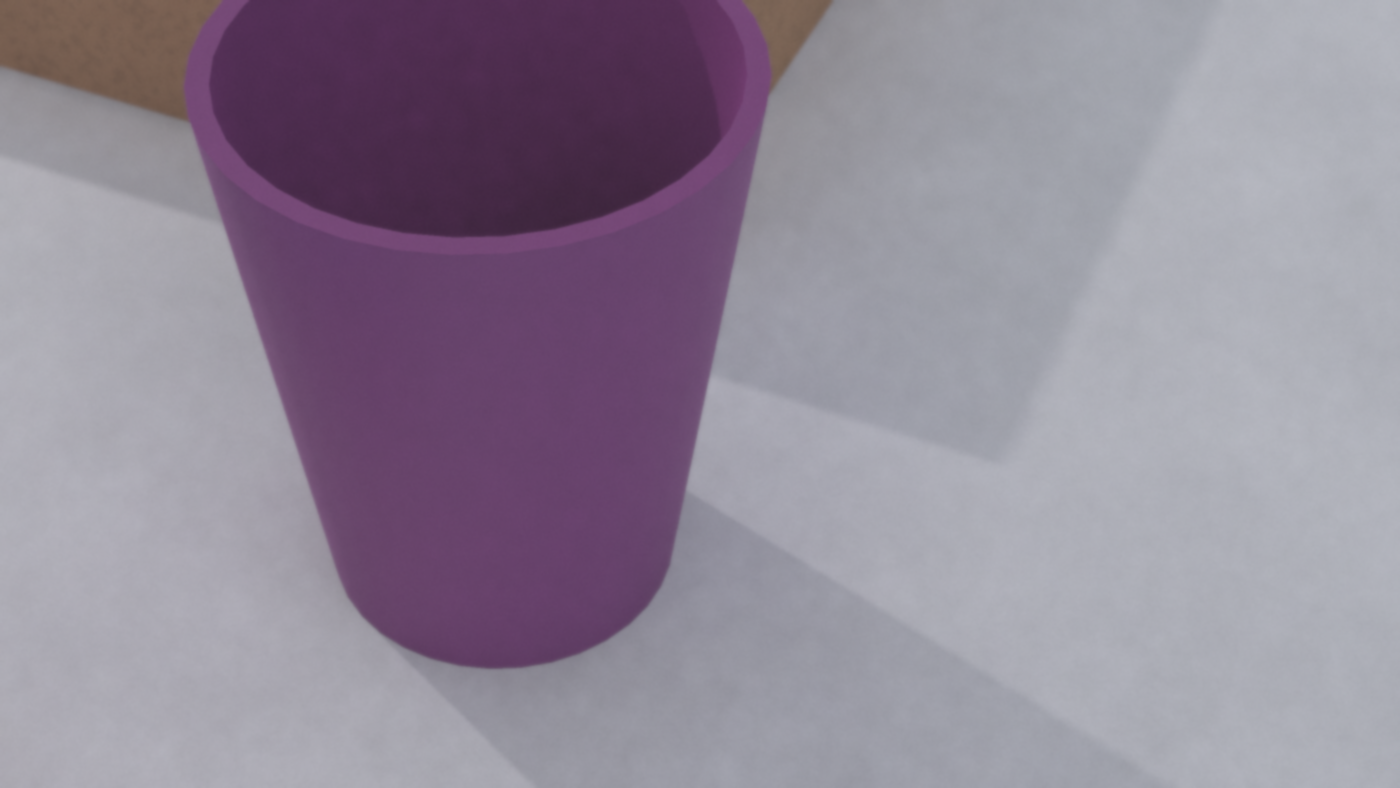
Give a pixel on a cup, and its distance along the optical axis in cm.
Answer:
(496,357), 27.3 cm

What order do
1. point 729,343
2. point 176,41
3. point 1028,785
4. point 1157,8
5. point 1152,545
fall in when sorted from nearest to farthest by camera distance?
point 1028,785, point 1152,545, point 729,343, point 176,41, point 1157,8

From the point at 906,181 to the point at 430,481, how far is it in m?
0.143

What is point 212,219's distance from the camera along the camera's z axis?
1.296ft

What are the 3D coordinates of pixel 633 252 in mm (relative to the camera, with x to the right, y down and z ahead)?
(-8, -16, 267)

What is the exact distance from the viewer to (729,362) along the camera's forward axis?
0.372 m

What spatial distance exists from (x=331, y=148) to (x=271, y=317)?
0.040 m

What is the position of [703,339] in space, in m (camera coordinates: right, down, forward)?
(0.000, -0.007, 0.296)

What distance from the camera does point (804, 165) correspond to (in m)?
0.409

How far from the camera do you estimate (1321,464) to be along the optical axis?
0.359 metres

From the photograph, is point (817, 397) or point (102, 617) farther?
point (817, 397)

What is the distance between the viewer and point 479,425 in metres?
0.282

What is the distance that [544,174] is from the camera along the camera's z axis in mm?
330

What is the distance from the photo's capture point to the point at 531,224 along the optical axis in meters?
0.336

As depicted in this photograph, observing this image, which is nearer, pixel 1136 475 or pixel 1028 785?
pixel 1028 785

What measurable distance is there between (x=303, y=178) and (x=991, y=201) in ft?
0.454

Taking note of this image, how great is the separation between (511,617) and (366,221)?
60mm

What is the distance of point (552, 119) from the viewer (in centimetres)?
32.5
